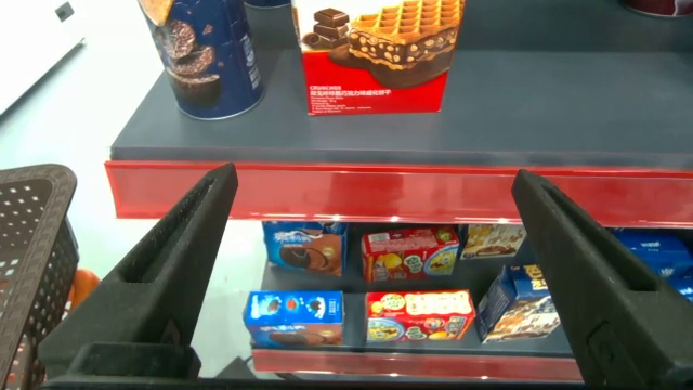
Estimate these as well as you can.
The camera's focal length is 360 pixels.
> Which is farther away in this picture, the point at 574,56 or the point at 138,189?
the point at 574,56
> Depth of the point at 546,25 from the viewer?
around 0.345 m
> distance camera the point at 23,80
around 1.973 m
